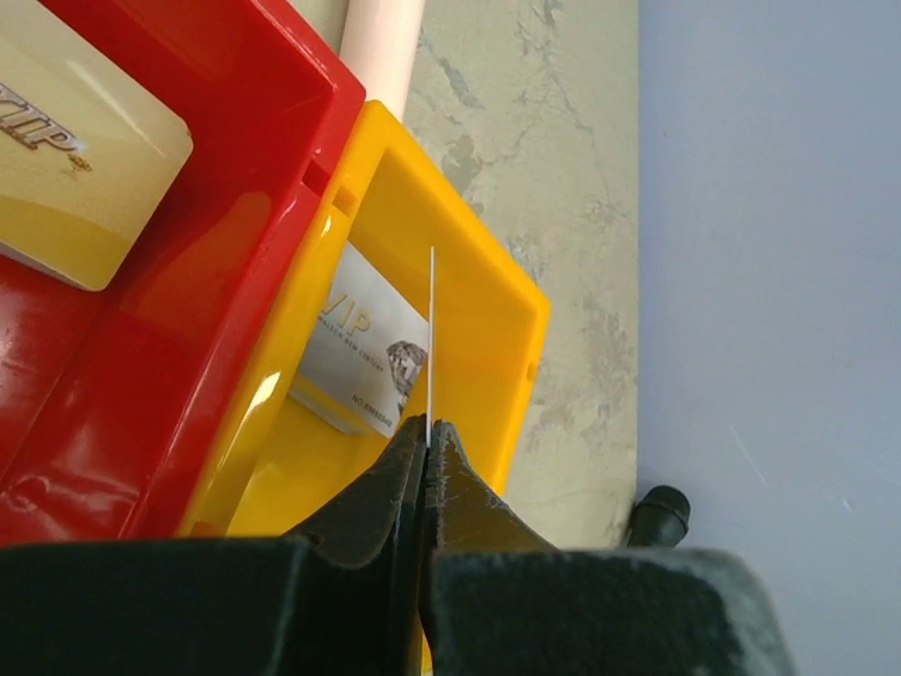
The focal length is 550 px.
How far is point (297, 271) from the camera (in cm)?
13.5
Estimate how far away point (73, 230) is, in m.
0.137
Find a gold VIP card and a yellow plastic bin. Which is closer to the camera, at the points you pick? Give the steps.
Gold VIP card: pixel (95, 151), depth ≈ 14.0 cm
Yellow plastic bin: pixel (389, 203), depth ≈ 18.1 cm
Depths: 14.0 < 18.1
Closer to the camera: gold VIP card
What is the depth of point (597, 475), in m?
0.463
